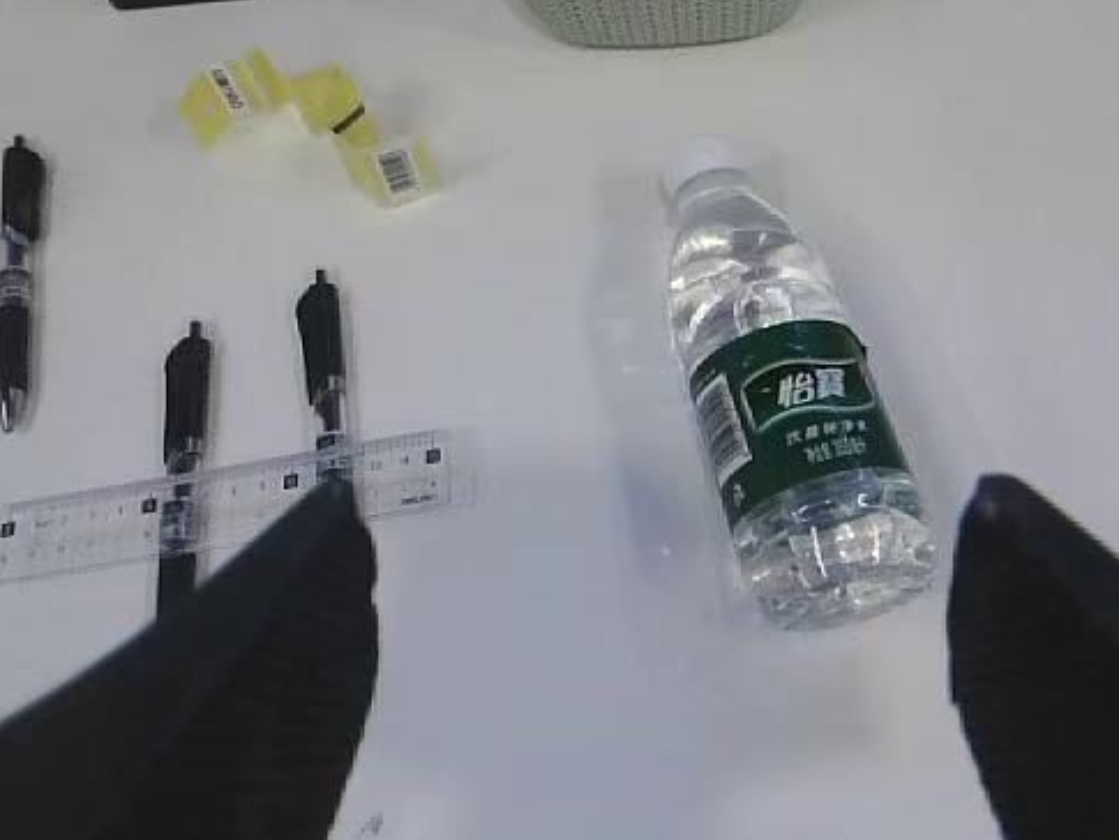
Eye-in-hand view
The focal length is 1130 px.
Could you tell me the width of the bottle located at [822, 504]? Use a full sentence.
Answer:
From the image, the width of the bottle located at [822, 504] is estimated at 56 mm.
